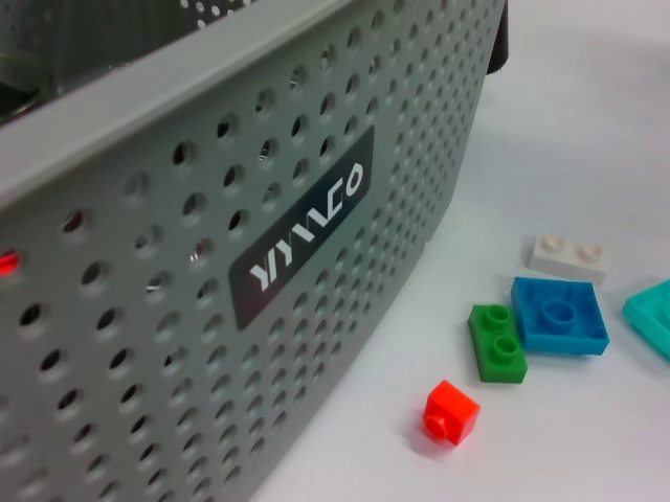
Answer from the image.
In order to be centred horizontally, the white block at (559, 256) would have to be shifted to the left.
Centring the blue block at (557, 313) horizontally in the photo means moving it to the left.
